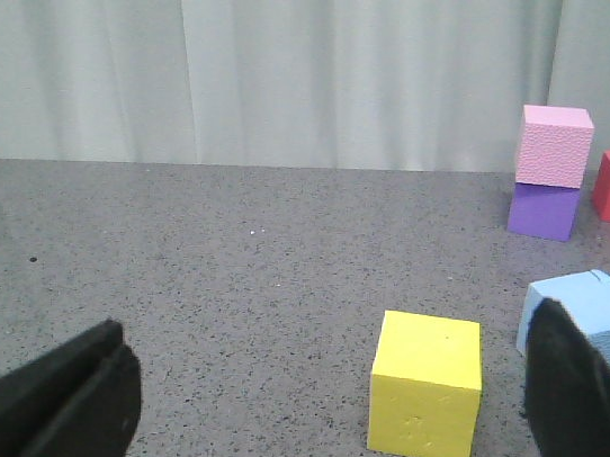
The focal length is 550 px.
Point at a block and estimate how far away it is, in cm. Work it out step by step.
Pixel: (427, 365)
Edges: (370, 380), (479, 395)
Span in the image = √((479 − 370)² + (395 − 380)²) = 110 px
True span ≈ 5.9 cm
Distance from the camera = focal length × true span / span in the image = 550 × 5.9 / 110 = 29.5 cm
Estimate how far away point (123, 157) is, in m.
0.736
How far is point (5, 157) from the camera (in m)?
0.745
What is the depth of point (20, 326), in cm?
43.4
